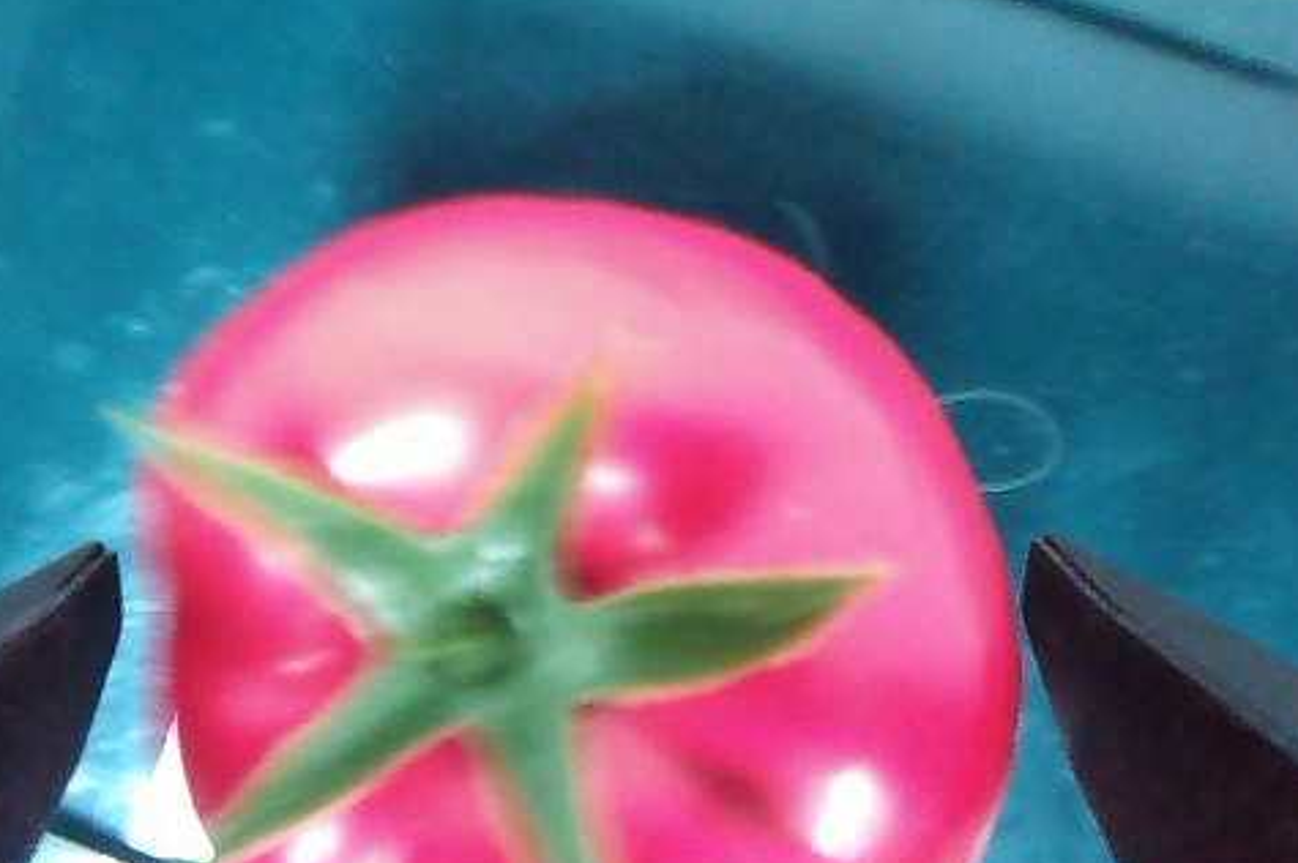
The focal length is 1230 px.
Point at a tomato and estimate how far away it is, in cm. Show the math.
Pixel: (583, 561)
Opposite edges: (162, 570), (1004, 570)
Span in pixels = 1004 − 162 = 842 px
True span ≈ 6.6 cm
Distance = focal length × true span ÷ span in pixels = 1230 × 6.6 ÷ 842 = 9.6 cm
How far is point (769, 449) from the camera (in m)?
0.093
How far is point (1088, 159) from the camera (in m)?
0.147
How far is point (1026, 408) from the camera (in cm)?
14.9
